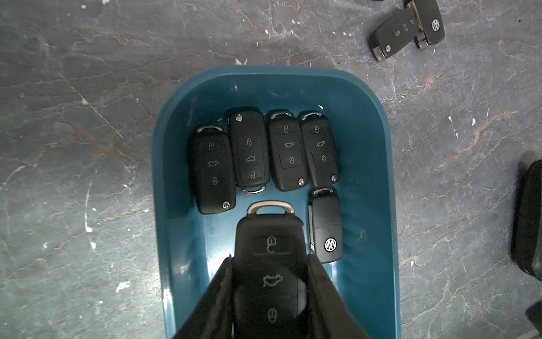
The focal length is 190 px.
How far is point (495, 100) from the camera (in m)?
0.289
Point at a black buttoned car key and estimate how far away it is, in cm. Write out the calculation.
Pixel: (322, 157)
Edge pixels: (305, 151), (335, 146)
Size in the image = sqrt((335 - 305)^2 + (151 - 146)^2) = 30 px
Real size ≈ 3.1 cm
Depth = focal length * real size / size in the image = 190 * 3.1 / 30 = 19.6 cm
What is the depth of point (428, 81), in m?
0.251
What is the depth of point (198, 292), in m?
0.156
